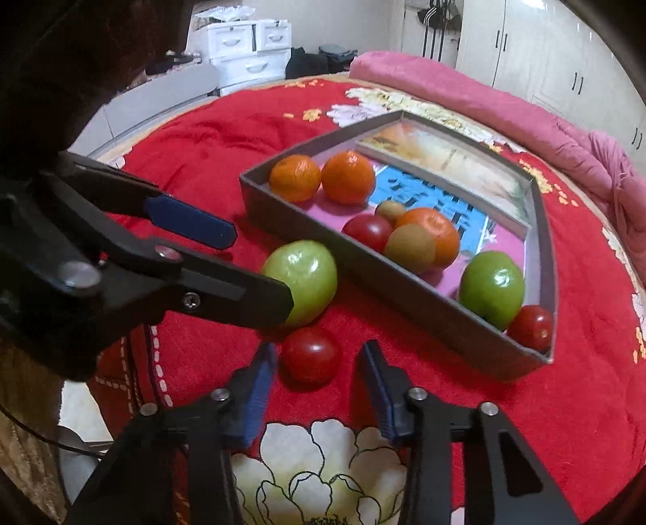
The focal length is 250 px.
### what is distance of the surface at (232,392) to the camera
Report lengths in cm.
7.7 cm

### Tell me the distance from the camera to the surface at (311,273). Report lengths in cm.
11.8 cm

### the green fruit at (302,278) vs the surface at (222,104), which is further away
the surface at (222,104)

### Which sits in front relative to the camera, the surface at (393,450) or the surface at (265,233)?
the surface at (393,450)

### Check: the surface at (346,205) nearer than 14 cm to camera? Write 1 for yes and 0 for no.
0

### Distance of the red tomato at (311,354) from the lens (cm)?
10.8 cm

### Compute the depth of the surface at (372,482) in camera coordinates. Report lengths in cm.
8.6 cm

